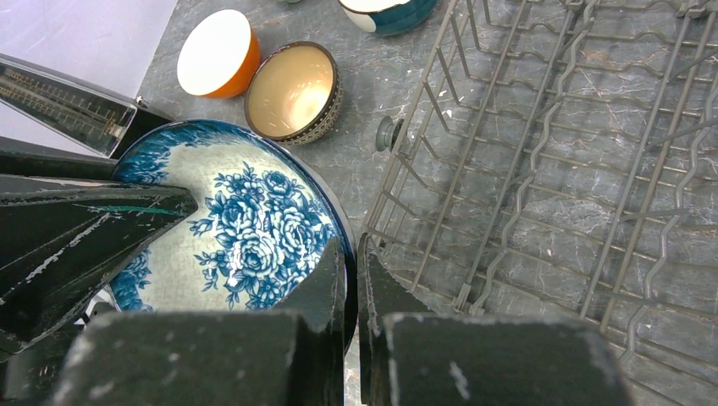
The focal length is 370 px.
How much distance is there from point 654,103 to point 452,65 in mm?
174

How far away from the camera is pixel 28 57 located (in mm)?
525

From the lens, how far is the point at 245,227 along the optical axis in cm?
18.8

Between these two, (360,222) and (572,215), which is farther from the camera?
(360,222)

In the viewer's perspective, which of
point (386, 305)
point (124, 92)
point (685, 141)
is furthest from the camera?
point (124, 92)

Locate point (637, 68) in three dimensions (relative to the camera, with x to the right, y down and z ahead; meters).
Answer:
(0.234, -0.113, 0.302)

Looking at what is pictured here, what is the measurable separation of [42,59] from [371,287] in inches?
27.16

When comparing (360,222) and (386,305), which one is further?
(360,222)

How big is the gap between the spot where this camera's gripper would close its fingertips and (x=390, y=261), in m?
0.21

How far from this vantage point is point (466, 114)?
35.4 centimetres

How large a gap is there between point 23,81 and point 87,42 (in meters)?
0.24

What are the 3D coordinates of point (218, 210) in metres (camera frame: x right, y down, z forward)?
(-0.070, 0.003, 0.183)

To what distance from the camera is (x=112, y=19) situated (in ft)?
1.97

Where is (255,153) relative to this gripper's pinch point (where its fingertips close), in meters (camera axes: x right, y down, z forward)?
(-0.041, -0.038, 0.005)

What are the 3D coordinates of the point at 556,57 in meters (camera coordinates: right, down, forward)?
(0.179, -0.131, 0.326)

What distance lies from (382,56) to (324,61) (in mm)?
72

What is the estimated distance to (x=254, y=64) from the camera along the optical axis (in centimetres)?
44.6

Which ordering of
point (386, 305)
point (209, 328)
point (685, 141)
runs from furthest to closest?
point (685, 141)
point (386, 305)
point (209, 328)

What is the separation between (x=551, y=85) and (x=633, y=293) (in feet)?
0.61

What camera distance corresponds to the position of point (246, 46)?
0.43 meters

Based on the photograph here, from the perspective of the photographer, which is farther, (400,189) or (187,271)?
(400,189)

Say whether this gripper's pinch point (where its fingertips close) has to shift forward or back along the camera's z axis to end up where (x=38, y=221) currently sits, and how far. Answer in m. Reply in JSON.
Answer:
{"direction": "back", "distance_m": 0.024}

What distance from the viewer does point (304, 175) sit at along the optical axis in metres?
0.13

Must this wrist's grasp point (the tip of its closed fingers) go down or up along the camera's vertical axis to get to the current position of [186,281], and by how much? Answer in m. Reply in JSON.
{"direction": "down", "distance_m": 0.022}

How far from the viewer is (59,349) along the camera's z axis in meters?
0.35

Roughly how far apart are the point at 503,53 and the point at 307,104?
21.3 centimetres

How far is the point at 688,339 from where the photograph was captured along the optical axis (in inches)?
9.81
